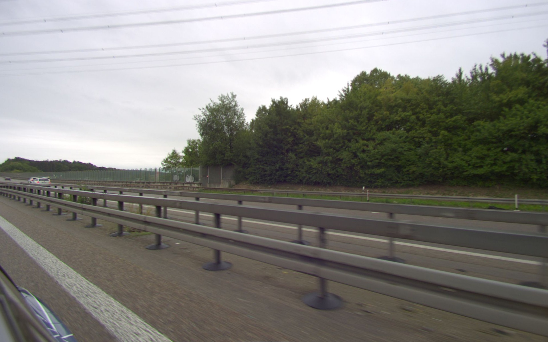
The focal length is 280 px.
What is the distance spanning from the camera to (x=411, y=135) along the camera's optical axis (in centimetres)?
2776

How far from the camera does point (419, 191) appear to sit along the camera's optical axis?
26684 mm

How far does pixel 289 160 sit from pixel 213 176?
1257cm

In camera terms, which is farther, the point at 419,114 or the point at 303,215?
the point at 419,114

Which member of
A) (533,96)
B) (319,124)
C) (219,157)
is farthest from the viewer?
(219,157)

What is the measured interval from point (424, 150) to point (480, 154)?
4317 mm

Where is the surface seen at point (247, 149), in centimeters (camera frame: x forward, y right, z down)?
(4478, -345, -319)

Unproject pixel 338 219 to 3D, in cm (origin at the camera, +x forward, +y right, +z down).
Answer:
(1153, 276, 193)

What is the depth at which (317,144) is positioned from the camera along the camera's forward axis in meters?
31.4

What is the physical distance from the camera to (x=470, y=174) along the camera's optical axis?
24.7 meters

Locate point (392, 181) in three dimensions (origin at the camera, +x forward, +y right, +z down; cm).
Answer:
(2867, 1236, 108)

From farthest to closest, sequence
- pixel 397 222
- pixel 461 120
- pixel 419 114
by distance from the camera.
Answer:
1. pixel 419 114
2. pixel 461 120
3. pixel 397 222

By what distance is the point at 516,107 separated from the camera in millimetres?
24579

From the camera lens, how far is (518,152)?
2346cm

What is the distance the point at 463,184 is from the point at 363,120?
36.2 ft

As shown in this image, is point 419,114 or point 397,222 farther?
point 419,114

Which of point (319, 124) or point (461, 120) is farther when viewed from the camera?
point (319, 124)

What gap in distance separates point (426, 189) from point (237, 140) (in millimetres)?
26655

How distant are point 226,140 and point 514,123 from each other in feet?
105

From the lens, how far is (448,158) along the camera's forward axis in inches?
1022

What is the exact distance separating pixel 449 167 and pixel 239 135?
26267mm

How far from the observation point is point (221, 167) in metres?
42.1

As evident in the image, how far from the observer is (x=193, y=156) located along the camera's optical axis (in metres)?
47.5
